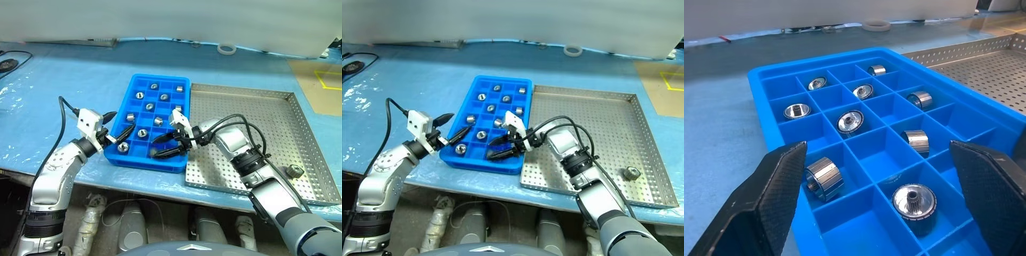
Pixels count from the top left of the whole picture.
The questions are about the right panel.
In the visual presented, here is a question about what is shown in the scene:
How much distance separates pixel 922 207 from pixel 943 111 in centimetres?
13.8

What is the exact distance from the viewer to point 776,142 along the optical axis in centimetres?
18.0

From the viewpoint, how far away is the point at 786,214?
0.076 metres

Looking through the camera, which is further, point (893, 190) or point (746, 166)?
point (746, 166)

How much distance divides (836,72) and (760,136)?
0.515 feet

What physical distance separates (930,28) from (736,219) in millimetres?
817

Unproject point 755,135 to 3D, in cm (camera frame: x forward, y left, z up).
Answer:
(27.1, 13.1, -0.8)

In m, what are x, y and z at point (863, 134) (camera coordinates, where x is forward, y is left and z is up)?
(0.215, -0.008, -0.006)

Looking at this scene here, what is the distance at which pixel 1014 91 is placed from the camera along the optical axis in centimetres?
37.3

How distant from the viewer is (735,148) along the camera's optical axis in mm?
252

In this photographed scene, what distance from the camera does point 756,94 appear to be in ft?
0.807

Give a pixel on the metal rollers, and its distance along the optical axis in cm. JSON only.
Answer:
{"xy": [850, 121], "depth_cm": 24.6}

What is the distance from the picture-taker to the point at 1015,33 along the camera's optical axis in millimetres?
538

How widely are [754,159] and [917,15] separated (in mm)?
763

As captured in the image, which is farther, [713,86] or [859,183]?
[713,86]

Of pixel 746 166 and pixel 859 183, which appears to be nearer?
pixel 859 183

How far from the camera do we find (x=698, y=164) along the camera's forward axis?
233 mm

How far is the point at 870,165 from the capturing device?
222 mm
